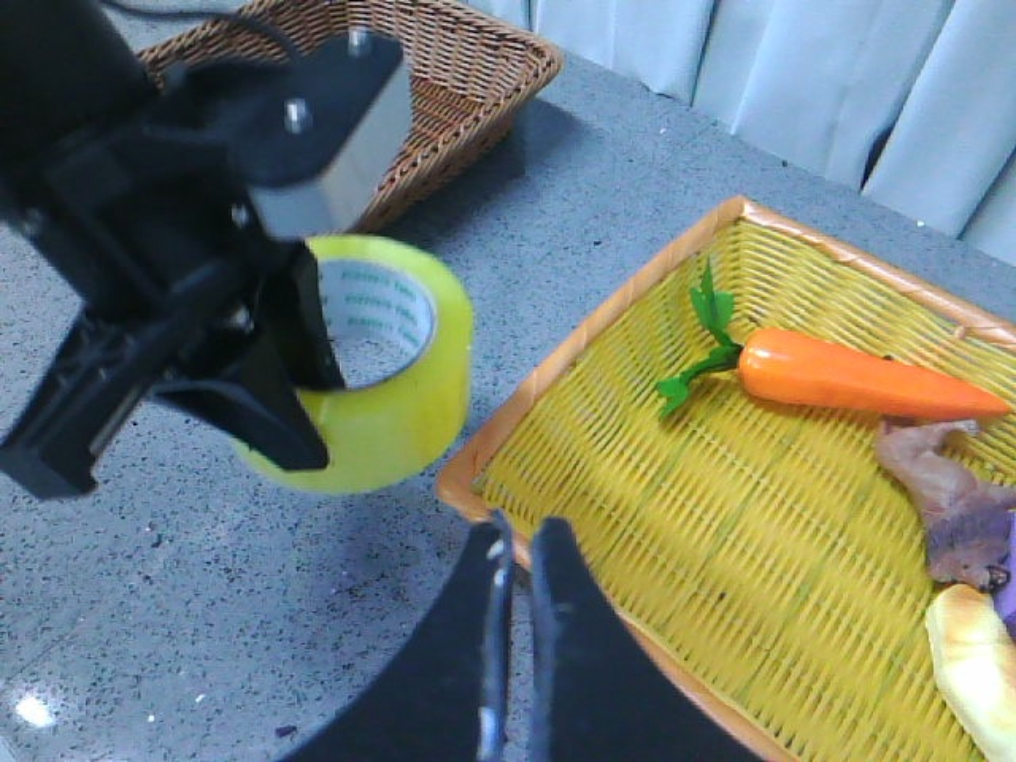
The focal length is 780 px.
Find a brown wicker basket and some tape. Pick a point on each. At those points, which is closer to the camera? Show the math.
Brown wicker basket: at (478, 67), depth: about 63.2 cm
Tape: at (389, 294), depth: about 33.8 cm
Compare the depths: 33.8 < 63.2
Closer: tape
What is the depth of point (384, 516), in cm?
40.9
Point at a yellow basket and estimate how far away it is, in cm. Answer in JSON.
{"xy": [746, 532], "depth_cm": 40.6}
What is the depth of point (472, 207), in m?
0.58
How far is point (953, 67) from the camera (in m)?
0.50
